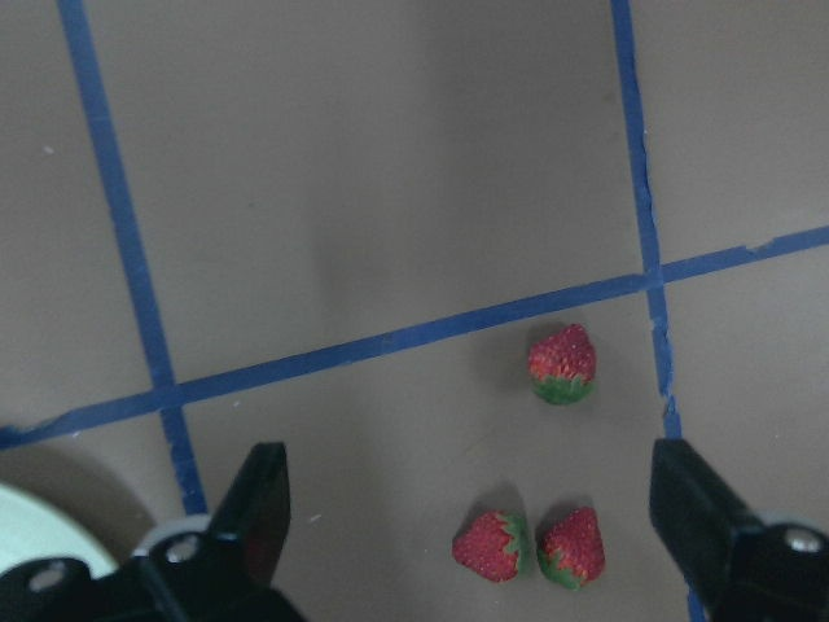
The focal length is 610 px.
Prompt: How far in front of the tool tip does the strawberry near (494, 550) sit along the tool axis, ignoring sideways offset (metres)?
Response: Roughly 0.101 m.

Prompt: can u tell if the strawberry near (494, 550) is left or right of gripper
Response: Right.

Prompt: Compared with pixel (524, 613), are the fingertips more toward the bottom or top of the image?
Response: Top.

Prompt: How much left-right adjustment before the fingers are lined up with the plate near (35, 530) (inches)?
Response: Left by 6.8 in.

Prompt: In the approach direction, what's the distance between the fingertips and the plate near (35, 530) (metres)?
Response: Roughly 0.073 m.

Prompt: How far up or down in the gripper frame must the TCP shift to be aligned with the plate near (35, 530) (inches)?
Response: Down by 2.8 in.

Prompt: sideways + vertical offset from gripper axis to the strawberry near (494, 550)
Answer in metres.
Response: Right by 0.018 m, down by 0.094 m.

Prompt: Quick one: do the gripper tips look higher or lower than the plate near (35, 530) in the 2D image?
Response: Higher.

